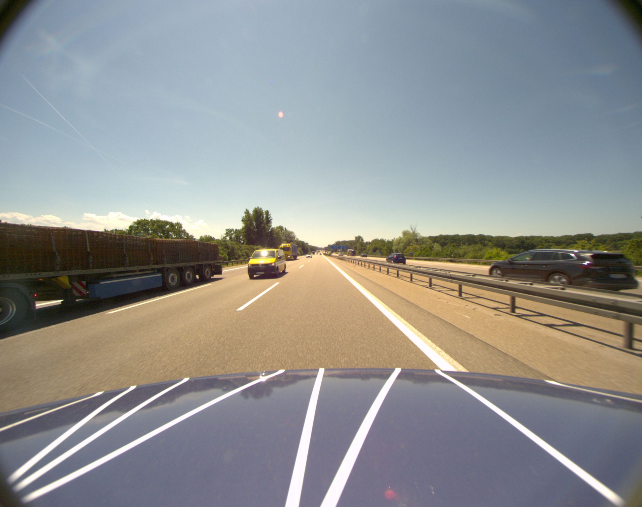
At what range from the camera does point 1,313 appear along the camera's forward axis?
5028 mm

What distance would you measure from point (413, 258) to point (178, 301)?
22689 mm

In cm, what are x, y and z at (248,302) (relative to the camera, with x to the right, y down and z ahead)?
(-256, 162, 785)

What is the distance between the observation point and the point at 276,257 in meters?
15.2

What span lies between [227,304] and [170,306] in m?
1.92

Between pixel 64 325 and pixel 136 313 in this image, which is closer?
pixel 64 325

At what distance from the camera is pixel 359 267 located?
918 inches

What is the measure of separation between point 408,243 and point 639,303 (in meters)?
71.3

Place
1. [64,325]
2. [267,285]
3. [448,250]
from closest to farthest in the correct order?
1. [64,325]
2. [267,285]
3. [448,250]

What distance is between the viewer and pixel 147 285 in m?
9.05

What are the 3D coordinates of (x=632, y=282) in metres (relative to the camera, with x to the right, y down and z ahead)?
(8.37, 0.70, 6.09)

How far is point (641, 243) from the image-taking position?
1995 cm

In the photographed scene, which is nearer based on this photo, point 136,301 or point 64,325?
point 64,325

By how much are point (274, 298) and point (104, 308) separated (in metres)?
5.77

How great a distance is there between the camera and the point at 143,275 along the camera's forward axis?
895 centimetres

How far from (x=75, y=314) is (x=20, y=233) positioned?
2.89 metres

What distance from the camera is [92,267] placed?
7.03m

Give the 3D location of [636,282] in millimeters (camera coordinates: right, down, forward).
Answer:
(8479, 710, 6078)

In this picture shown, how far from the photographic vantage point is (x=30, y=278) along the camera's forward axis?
215 inches

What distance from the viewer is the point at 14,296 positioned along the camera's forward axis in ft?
16.7

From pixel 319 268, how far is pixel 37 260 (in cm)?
1920

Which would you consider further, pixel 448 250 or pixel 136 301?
pixel 448 250

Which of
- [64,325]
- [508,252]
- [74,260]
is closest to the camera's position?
[64,325]
